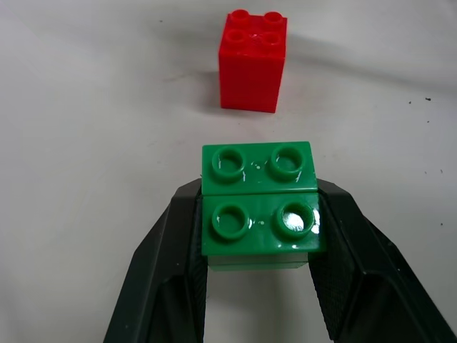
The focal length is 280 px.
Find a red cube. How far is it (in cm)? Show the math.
Pixel: (253, 61)
Opposite edges: (246, 110), (256, 15)
Apparent size = √((256 - 246)² + (110 - 15)²) = 96 px
Real size ≈ 4.4 cm
Distance = focal length × real size / apparent size = 280 × 4.4 / 96 = 12.8 cm
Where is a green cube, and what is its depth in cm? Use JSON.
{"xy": [258, 206], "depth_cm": 7.6}
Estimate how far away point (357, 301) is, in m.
0.061
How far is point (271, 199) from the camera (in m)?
0.077
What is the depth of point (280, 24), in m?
0.124
